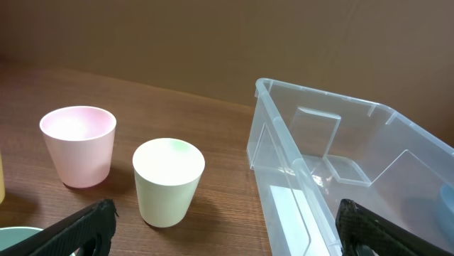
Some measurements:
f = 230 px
Operator: Would cropping away the right half of the photo leave the part of the container at (336,148) in it? Answer in JSON.
Robot: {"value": "no"}
Operator: In an upside-down mirrored copy of this picture, flipped only top to bottom, which half holds the cup: left or right? Answer in JSON.
Robot: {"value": "left"}
Operator: Stitching this image onto the left end of a panorama, would the cup sit nearer the stitch line than the far edge? Answer in JSON.
Robot: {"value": "no"}
Operator: Of the left or right border of the picture, which does the container at (336,148) sit nearer to? Answer in JSON.
Robot: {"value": "right"}
